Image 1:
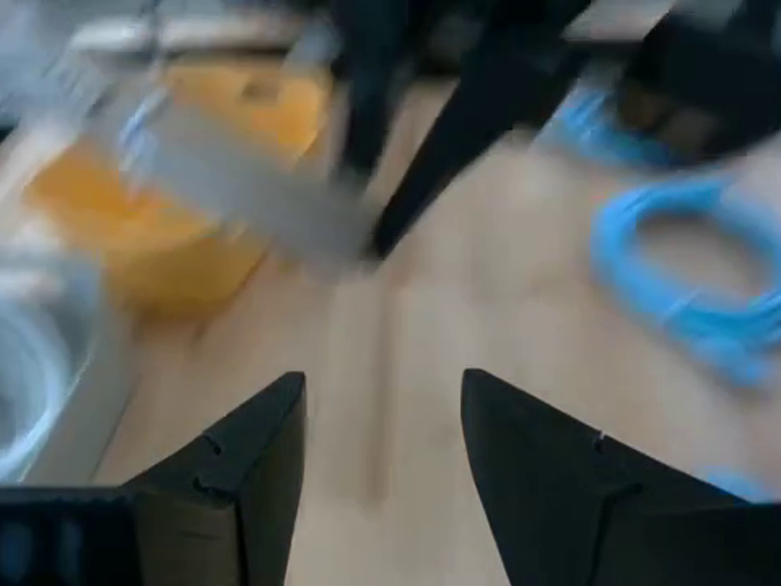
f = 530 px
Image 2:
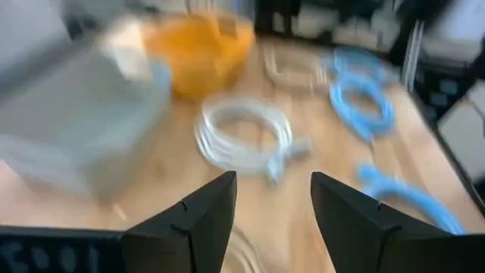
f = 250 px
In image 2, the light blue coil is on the right.
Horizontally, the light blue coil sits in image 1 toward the right.
